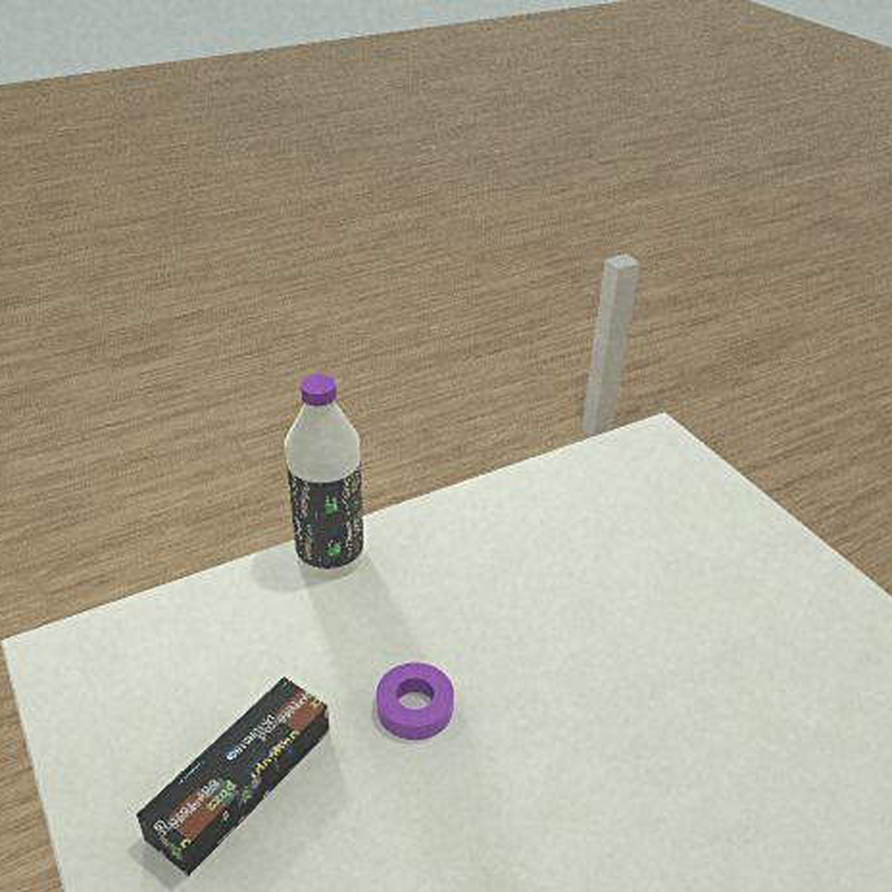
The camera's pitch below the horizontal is 38°.
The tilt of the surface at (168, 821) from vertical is 89°.
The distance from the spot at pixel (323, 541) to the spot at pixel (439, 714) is 202 mm.
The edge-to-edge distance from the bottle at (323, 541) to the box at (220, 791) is 146 mm.
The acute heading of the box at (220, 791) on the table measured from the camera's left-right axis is 54°.
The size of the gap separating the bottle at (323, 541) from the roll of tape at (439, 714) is 135 mm.
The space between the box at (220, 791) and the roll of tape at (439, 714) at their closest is 42 mm.
